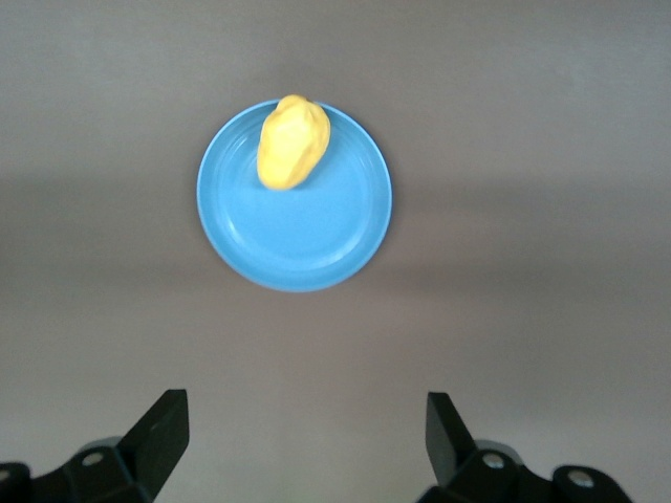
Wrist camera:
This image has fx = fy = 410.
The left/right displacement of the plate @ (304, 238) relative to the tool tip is 2cm to the left.
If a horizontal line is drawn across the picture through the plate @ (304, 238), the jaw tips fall below it.
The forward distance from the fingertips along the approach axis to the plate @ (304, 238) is 29cm.
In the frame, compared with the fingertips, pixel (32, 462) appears lower.
